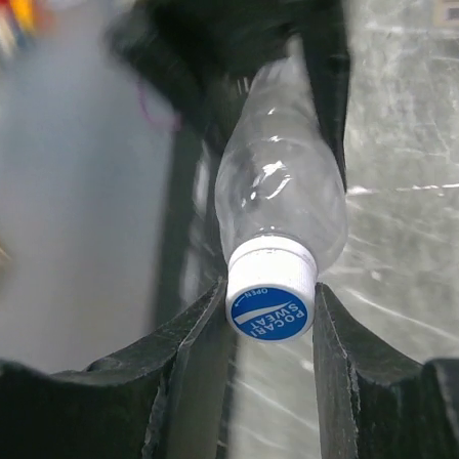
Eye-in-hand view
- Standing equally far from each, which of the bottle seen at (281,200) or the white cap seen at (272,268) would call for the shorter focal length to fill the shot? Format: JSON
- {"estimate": "the bottle"}
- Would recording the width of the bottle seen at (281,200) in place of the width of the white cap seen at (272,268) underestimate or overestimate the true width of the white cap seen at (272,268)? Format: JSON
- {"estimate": "overestimate"}
